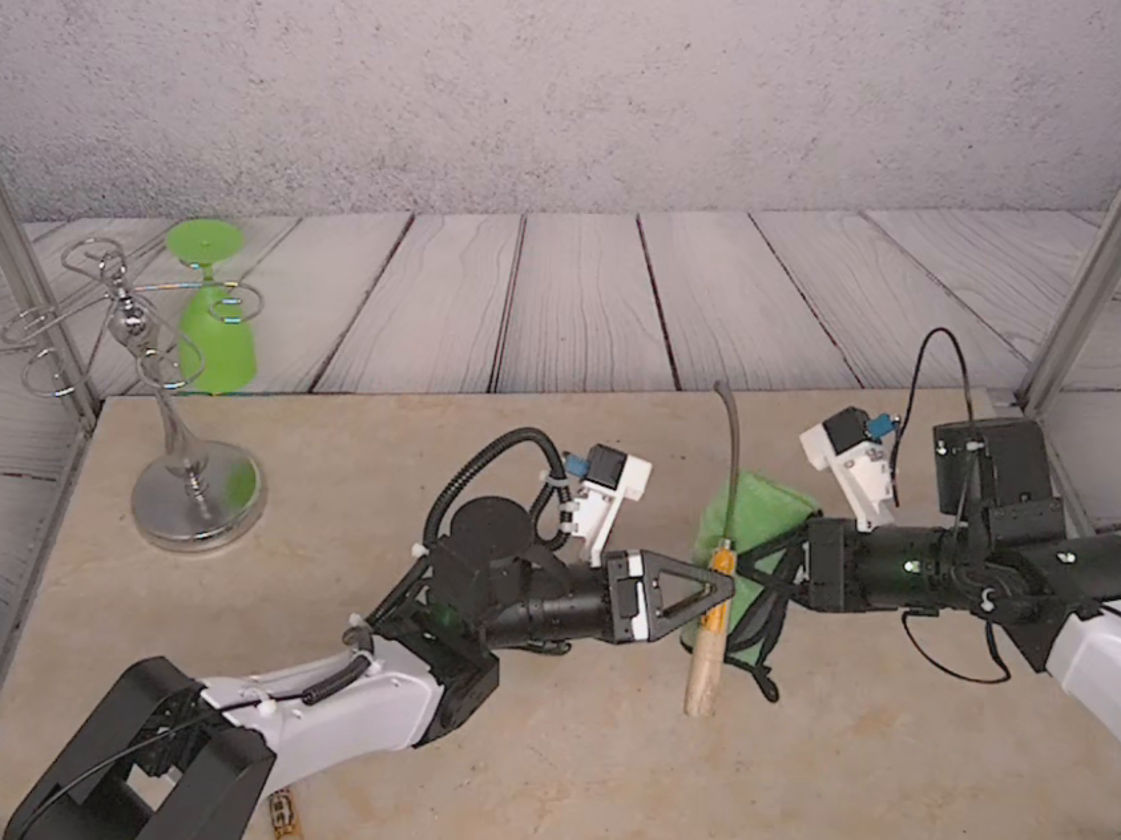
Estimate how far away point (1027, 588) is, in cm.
57.1
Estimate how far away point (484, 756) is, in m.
0.939
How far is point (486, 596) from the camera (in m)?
0.675
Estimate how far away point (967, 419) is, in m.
0.621
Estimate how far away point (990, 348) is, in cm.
122.9
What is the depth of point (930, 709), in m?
0.968
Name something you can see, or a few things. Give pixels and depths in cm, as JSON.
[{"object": "chrome glass rack stand", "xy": [205, 499], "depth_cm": 113.5}]
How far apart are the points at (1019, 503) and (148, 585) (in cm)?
84.4
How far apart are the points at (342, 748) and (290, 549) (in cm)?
53.0
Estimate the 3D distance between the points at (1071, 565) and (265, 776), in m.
0.457
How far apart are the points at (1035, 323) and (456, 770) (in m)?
0.856
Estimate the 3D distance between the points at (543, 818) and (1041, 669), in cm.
47.1
